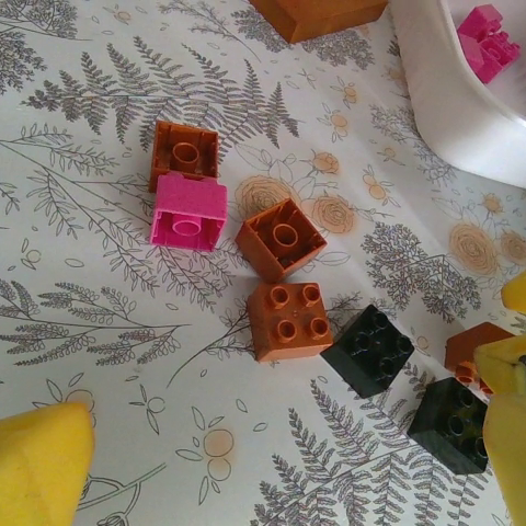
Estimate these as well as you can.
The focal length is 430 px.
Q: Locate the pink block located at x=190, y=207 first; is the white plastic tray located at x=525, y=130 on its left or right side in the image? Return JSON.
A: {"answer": "right"}
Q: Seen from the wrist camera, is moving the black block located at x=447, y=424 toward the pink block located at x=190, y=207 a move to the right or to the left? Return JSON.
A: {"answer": "left"}
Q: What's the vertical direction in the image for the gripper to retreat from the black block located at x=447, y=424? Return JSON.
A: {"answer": "up"}
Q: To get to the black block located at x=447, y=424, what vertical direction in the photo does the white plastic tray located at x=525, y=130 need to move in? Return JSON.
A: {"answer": "down"}
